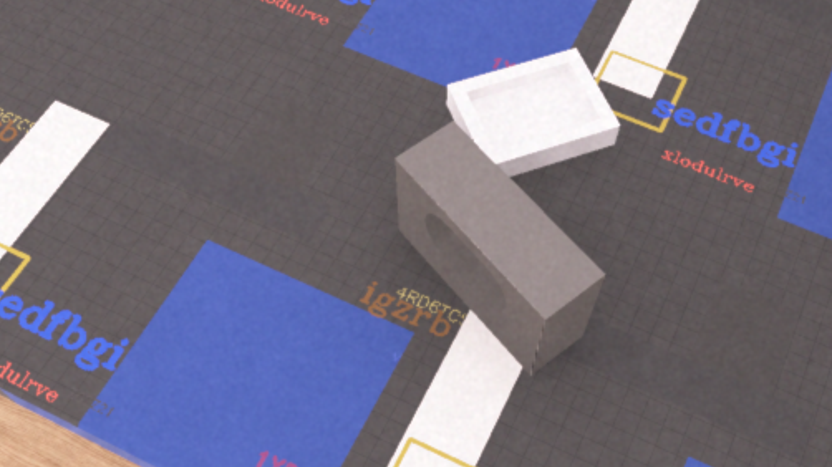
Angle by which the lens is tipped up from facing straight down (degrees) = 31
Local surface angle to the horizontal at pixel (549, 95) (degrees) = 0
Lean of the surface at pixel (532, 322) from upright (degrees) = 0
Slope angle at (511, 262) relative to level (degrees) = 0
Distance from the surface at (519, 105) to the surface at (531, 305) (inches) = 7
